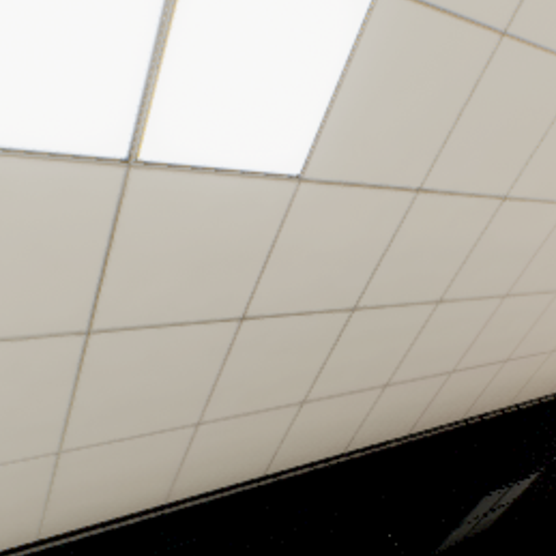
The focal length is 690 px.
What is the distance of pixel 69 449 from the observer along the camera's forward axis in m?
2.21

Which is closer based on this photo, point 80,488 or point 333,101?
point 333,101

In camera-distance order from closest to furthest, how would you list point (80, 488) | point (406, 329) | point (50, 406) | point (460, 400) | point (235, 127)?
point (235, 127) → point (50, 406) → point (80, 488) → point (406, 329) → point (460, 400)

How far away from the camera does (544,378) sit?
14.2 feet

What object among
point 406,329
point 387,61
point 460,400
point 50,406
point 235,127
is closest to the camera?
point 235,127

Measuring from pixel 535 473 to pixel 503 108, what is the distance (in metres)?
2.55

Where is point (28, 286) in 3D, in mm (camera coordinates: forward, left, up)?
(1753, 579, -41)

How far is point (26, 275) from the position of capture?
1731 mm

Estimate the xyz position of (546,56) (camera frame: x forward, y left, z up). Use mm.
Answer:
(2228, -839, 659)

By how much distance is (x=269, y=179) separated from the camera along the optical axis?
194 centimetres

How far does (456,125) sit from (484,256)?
30.7 inches

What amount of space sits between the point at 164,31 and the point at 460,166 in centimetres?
116

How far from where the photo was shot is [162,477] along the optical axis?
260 cm

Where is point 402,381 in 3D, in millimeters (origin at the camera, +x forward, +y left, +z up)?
(3182, -595, -494)

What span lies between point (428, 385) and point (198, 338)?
5.20ft

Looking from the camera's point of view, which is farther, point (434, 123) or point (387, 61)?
point (434, 123)

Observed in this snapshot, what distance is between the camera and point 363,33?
1.81 metres

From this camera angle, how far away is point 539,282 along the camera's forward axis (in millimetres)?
3283

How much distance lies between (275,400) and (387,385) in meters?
0.68

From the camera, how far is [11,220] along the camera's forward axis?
1.63 meters

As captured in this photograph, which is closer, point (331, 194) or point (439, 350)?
point (331, 194)

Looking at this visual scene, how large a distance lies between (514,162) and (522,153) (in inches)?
1.6

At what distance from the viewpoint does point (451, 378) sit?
3485mm
